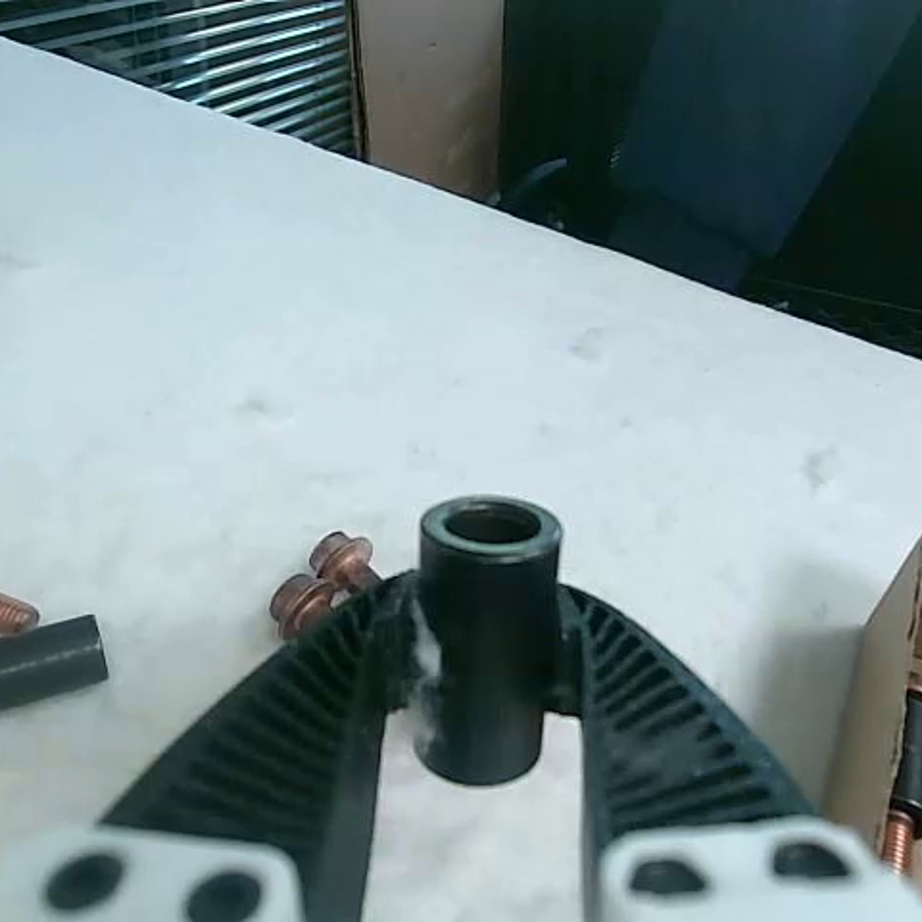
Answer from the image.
Give your best guess for how wide the upright sleeve is. I need it in millimetres. Roughly is fine.
Probably around 22 mm.
Measure longest side of the upright sleeve. I need it in millimetres. Roughly is fine.
I'd guess 43 mm.
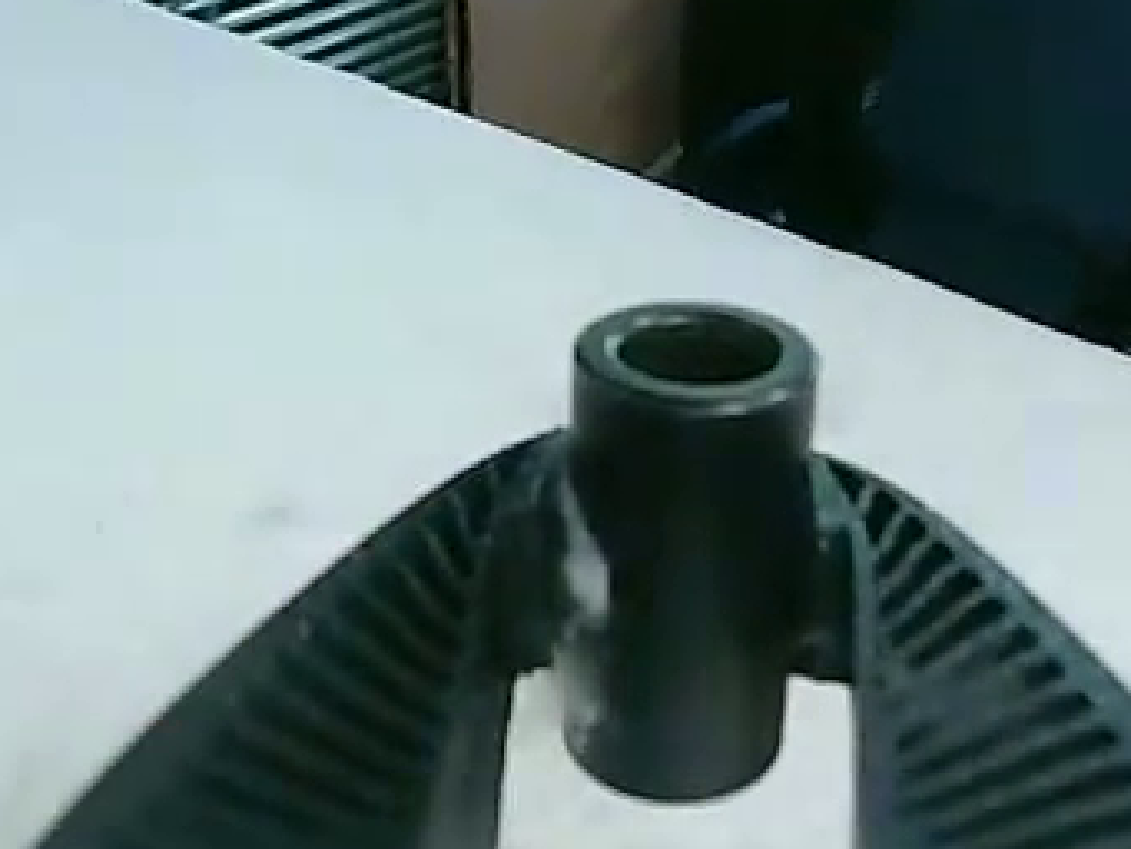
Give your best guess for how wide the black sleeve is. I need it in millimetres. Roughly is fine.
Probably around 21 mm.
Measure longest side of the black sleeve. I need it in millimetres. Roughly is fine.
I'd guess 43 mm.
